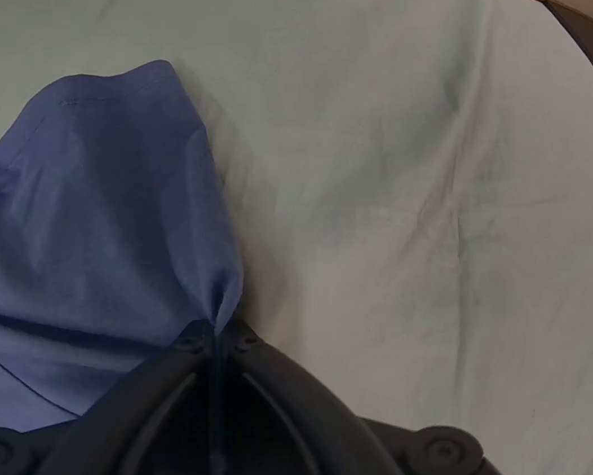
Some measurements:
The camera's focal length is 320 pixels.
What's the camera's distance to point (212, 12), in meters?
That's 0.160 meters.
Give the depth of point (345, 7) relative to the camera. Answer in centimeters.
Around 17.1 centimeters.
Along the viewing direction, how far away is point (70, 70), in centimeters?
Roughly 14.0 centimeters.
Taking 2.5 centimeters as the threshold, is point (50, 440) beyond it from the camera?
Yes.
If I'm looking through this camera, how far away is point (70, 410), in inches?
3.9 inches from the camera.
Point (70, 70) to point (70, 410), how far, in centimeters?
Somewhere around 18.8 centimeters.
